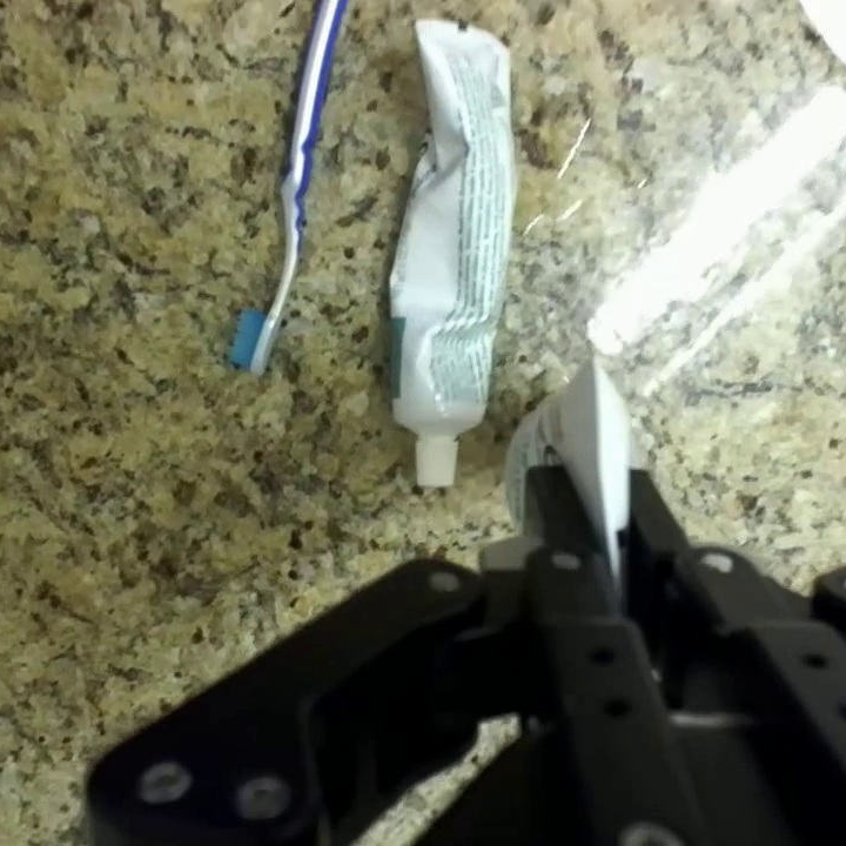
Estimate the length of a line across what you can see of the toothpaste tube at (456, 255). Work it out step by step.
Physical span ≈ 4.2 cm
Endpoints: (398, 249), (505, 260)
Span in pixels = sqrt((505 - 398)^2 + (260 - 249)^2) = 108 px
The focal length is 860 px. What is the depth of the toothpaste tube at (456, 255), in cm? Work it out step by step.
Distance from the camera = focal length * physical span / span in pixels = 860 * 4.2 / 108 = 33.4 cm
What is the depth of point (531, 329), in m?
0.348
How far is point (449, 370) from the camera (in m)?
0.328
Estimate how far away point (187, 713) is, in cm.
9.3
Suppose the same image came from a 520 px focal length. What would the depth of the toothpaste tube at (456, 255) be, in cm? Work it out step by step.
Distance from the camera = focal length * physical span / span in pixels = 520 * 4.2 / 108 = 20.2 cm
